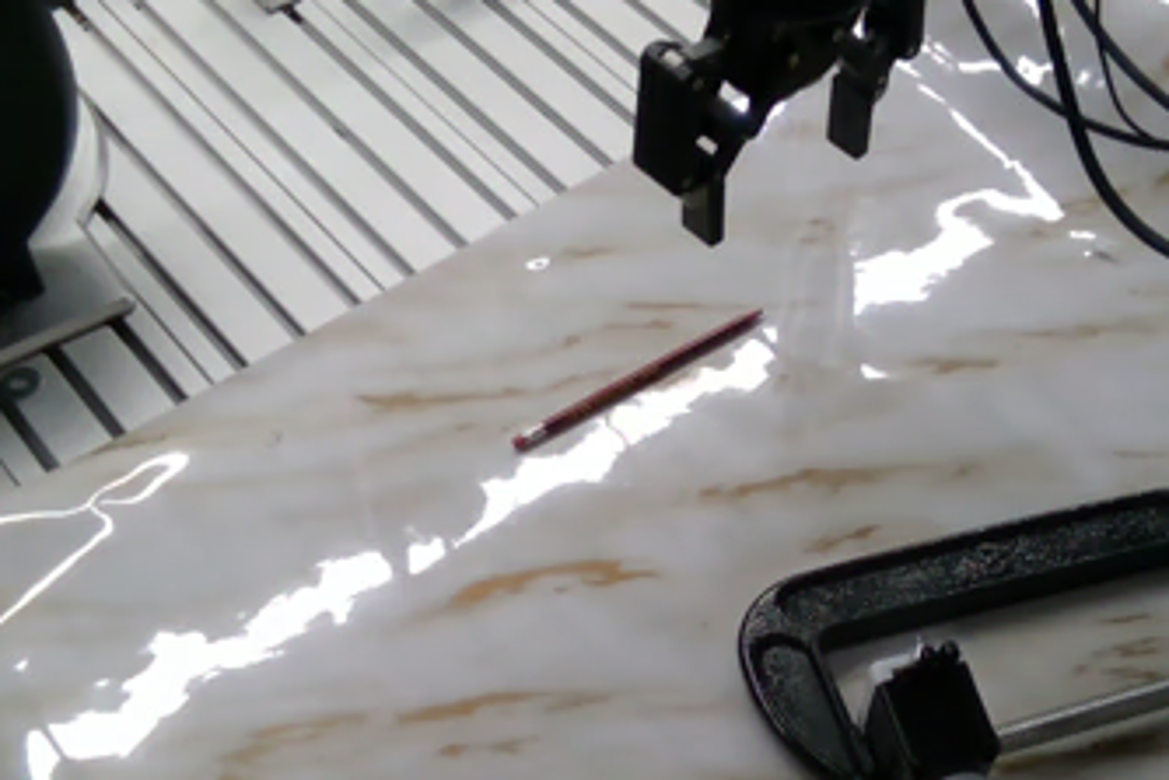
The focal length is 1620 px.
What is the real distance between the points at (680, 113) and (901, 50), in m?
0.134
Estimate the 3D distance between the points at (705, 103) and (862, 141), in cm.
10.2
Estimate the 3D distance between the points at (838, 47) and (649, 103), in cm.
8.6
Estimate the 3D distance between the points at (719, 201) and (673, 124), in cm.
5.9
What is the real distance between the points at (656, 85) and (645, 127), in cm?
2.4
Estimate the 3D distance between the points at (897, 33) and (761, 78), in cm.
9.0
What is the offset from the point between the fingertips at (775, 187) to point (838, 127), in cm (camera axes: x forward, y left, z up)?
1.4, -3.0, 3.1
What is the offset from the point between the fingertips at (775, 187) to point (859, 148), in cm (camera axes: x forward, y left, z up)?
1.0, -4.0, 2.0
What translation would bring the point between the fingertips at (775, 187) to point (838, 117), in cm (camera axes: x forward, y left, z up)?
1.0, -3.0, 3.5
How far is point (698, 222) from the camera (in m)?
0.710
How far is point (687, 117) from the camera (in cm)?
65.1
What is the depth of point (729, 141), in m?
0.681
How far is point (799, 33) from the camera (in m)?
0.669
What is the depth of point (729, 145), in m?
0.682
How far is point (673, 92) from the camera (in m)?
0.642
